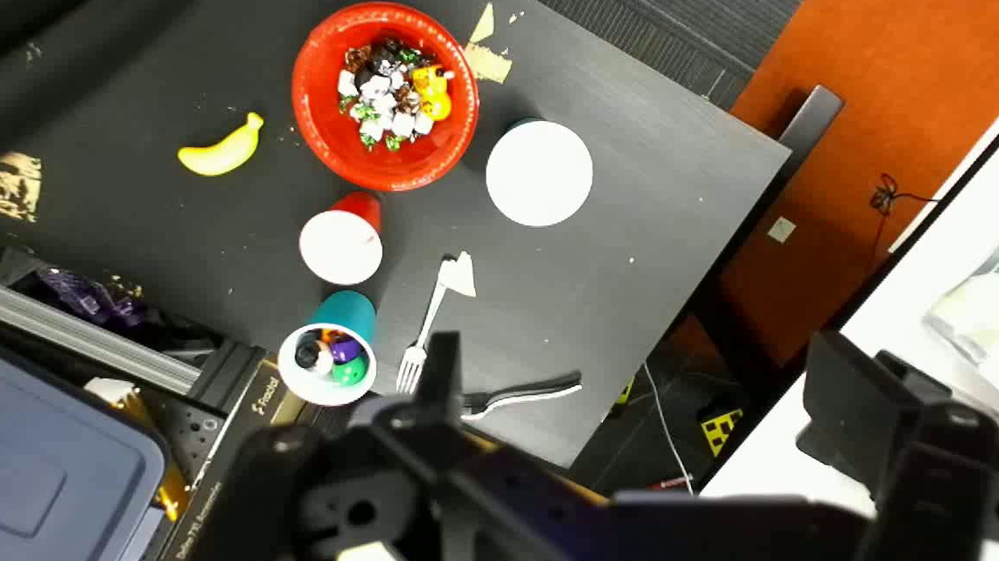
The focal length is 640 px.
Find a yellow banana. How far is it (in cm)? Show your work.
Pixel: (224, 147)
Edges: (187, 169), (259, 132)
Size in the image = √((259 − 187)² + (169 − 132)²) = 81 px
Physical size ≈ 8.5 cm
Distance = focal length × physical size ÷ size in the image = 640 × 8.5 ÷ 81 = 67.2 cm
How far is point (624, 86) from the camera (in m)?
0.675
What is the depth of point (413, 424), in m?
0.113
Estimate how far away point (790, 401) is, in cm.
97.7
